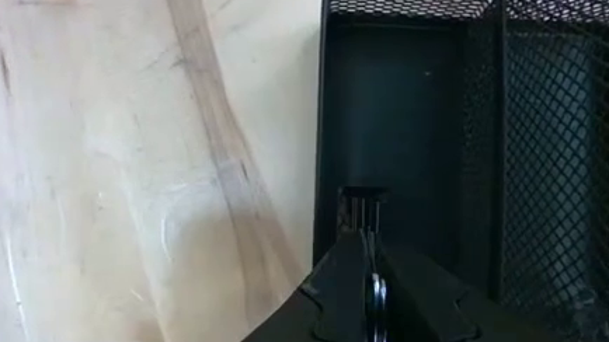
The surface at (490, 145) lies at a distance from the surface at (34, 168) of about 6 inches.
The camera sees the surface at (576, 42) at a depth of 7 inches.
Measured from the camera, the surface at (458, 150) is 7 inches away.
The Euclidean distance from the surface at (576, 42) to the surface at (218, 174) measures 6 inches.
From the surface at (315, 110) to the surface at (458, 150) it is 2 inches.
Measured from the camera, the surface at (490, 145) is 6 inches away.
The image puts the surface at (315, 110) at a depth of 7 inches.
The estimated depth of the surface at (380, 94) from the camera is 7 inches.
